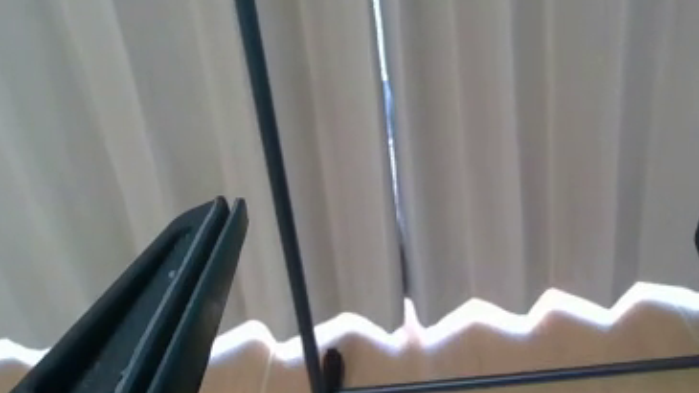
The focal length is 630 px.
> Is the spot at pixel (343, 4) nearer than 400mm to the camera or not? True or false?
false
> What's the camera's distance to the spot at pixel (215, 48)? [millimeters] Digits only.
1021
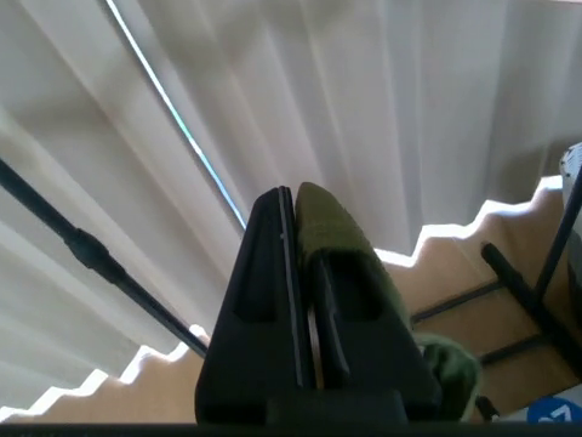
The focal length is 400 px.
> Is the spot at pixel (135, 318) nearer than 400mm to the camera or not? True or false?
false
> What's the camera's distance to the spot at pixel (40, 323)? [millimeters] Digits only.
971
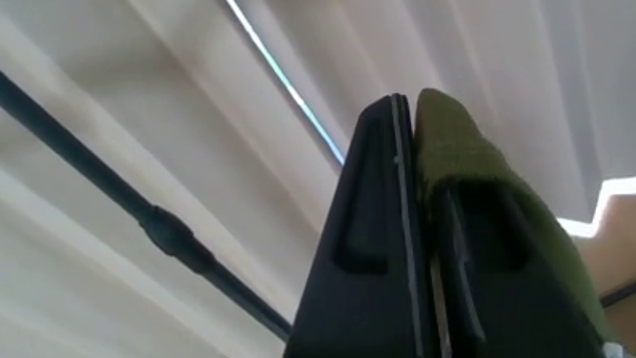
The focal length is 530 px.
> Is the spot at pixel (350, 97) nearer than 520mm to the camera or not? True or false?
false
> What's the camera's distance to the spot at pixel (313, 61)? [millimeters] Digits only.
736
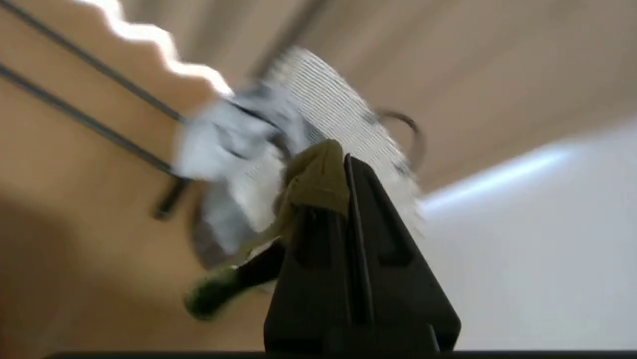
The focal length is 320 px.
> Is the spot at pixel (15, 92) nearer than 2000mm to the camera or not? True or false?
true
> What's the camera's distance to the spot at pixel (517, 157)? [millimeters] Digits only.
972
